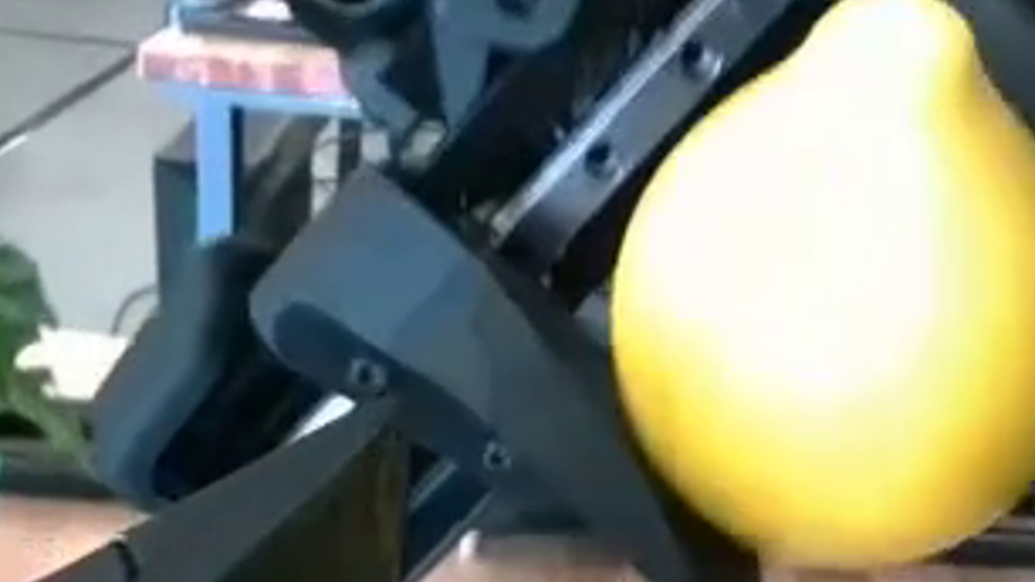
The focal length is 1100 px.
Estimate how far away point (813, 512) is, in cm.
9.1
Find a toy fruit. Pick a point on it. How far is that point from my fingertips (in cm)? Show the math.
Where the fingertips would meet: pixel (730, 478), depth ≈ 11.0 cm
Toy fruit: pixel (850, 265), depth ≈ 8.3 cm
Ahead = object depth - fingertip depth = 8.3 - 11.0 = -2.7 cm
Right of the fingertips ≈ 0.7 cm
Down from the fingertips ≈ -2.1 cm
Straight-line distance = sqrt(ahead^2 + right^2 + down^2) = sqrt((-2.7)^2 + 0.7^2 + (-2.1)^2) = 3.5 cm
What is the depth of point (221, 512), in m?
0.081
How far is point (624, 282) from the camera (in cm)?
9.8
